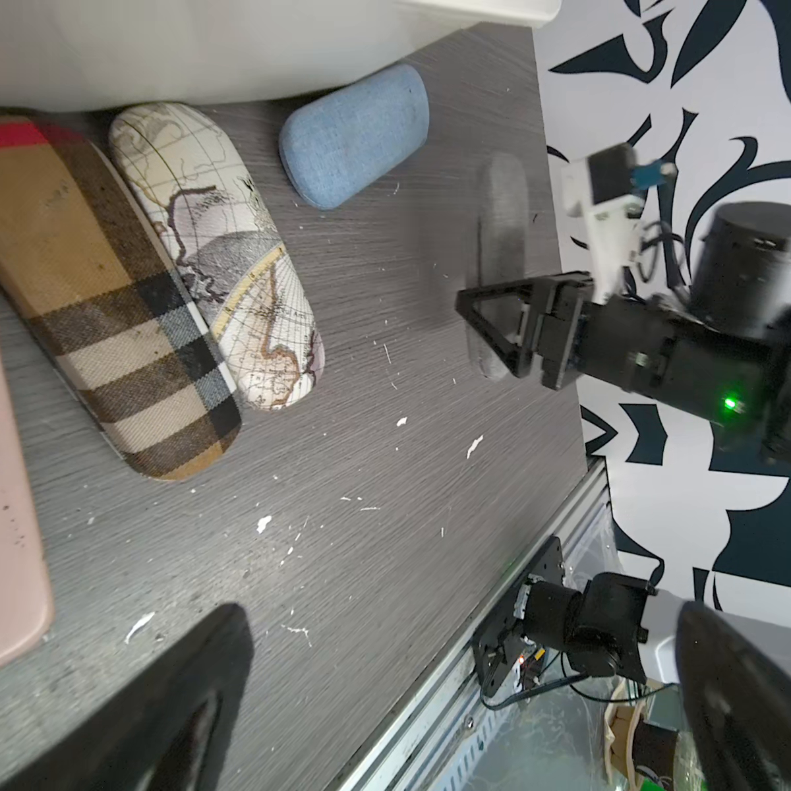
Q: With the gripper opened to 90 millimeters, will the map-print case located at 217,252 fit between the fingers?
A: Yes.
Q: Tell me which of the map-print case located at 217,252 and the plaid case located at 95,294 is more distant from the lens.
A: The map-print case.
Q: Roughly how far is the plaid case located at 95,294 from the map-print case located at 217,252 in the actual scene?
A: 58 millimeters.
